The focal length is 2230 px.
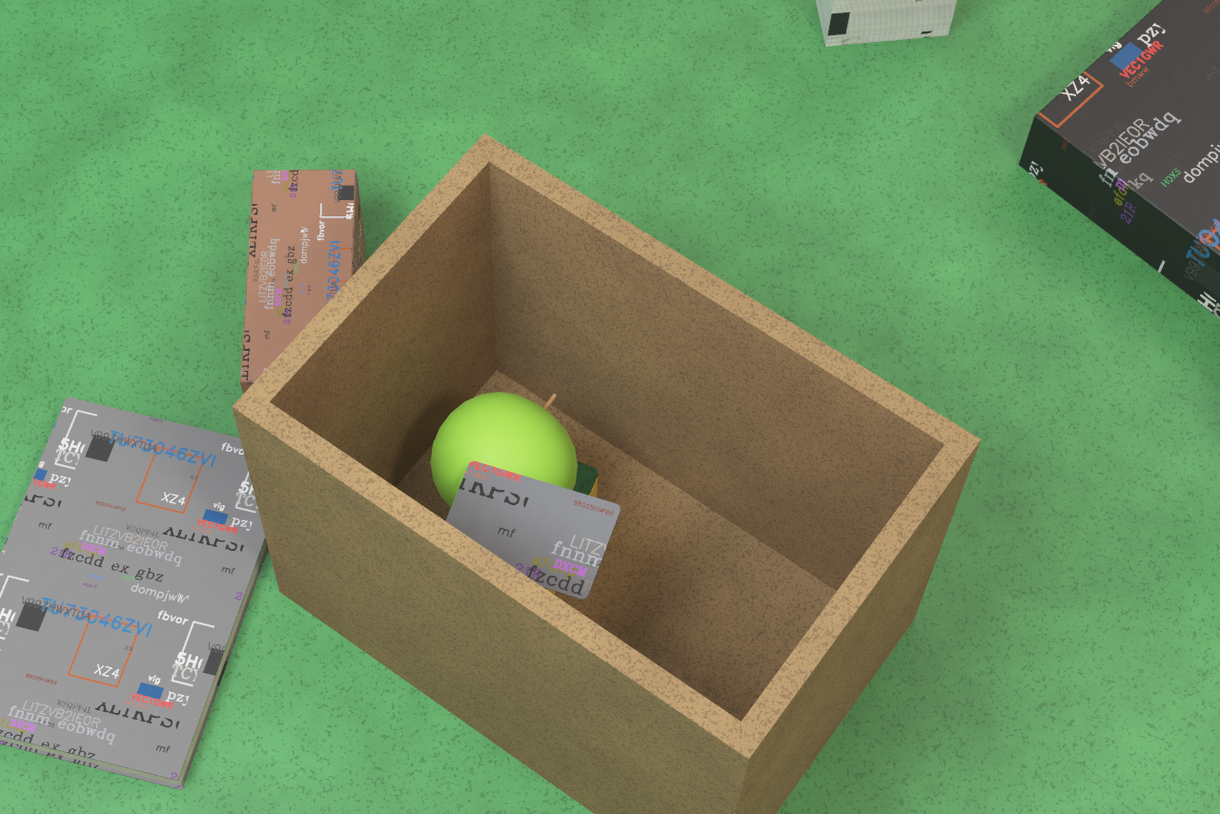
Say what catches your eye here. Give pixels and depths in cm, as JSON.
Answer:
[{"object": "book", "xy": [125, 591], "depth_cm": 124.5}]

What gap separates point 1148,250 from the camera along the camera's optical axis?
1375mm

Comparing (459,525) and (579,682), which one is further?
(459,525)

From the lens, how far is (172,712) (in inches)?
47.69

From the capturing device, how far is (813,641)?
40.22 inches

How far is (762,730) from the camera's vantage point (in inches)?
39.38

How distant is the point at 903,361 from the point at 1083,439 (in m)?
0.116

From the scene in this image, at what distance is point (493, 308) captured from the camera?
49.98 inches

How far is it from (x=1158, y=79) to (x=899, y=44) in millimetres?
173

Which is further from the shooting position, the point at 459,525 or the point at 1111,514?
the point at 1111,514

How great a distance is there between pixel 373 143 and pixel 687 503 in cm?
31.9

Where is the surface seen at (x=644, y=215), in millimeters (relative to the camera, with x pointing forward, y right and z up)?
(1393, 22, 119)

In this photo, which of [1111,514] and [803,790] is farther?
[1111,514]

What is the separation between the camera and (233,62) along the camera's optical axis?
144.1cm

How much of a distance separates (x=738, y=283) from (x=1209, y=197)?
28.8 cm

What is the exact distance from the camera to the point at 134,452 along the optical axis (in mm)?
1286

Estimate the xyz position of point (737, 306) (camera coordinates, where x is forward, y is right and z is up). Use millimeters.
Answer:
(1106, 63, 50)

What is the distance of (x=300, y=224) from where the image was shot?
128.6cm
